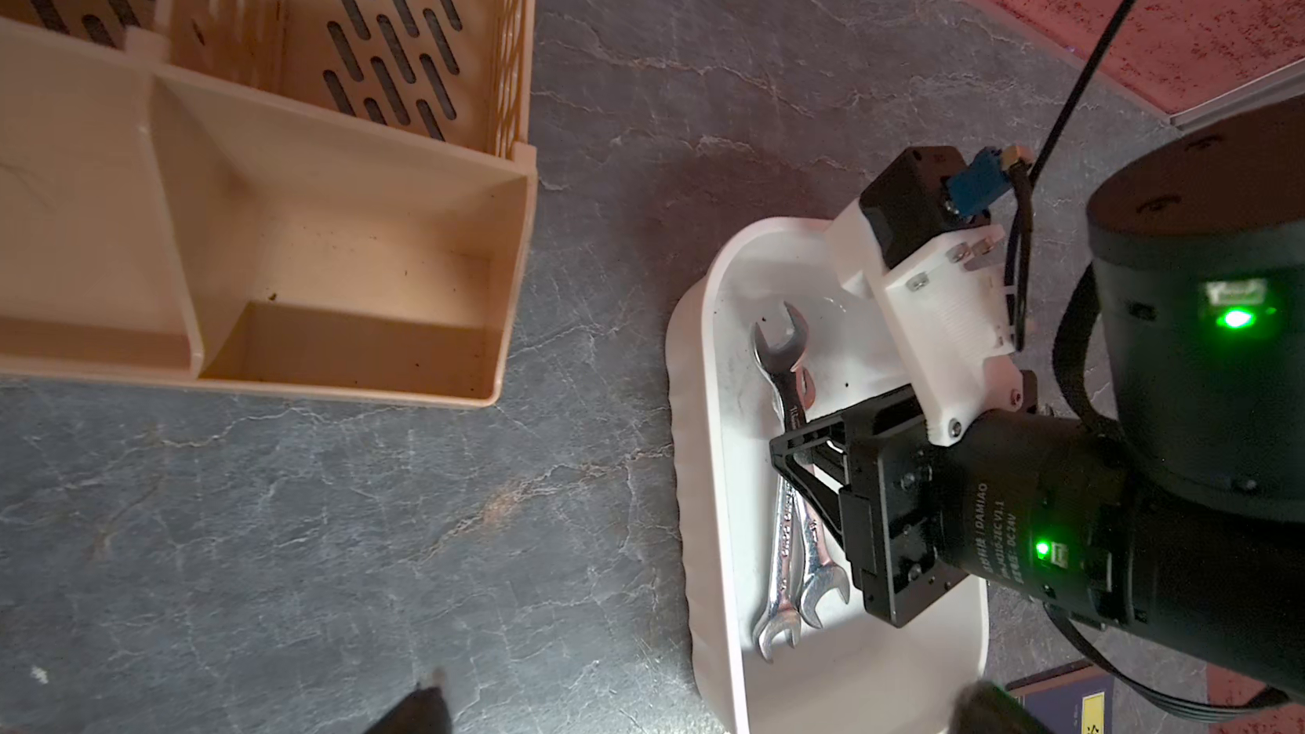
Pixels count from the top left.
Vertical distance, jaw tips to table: 16.6 centimetres.
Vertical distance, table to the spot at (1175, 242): 20.9 centimetres.
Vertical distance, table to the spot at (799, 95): 0.0 centimetres.
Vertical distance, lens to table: 25.2 centimetres.
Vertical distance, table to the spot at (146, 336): 3.7 centimetres.
